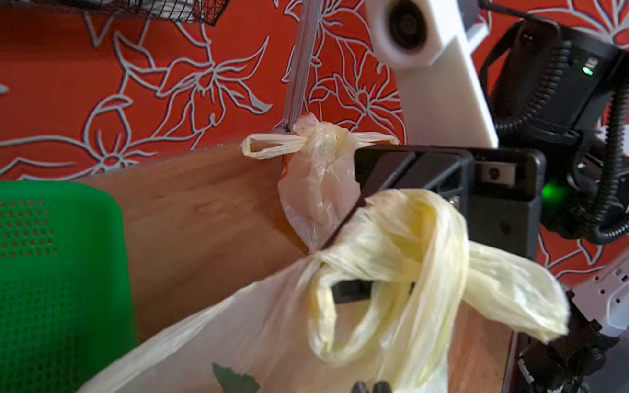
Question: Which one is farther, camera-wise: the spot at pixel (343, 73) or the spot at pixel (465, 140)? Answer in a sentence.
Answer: The spot at pixel (343, 73) is deeper.

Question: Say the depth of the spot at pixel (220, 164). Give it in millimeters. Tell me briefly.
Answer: Roughly 713 millimeters from the viewpoint.

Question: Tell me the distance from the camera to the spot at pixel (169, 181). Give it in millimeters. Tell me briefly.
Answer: Estimated at 636 millimeters.

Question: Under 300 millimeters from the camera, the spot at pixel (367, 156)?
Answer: Yes

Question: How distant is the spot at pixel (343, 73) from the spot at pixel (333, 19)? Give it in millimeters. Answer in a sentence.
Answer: They're about 119 millimeters apart.

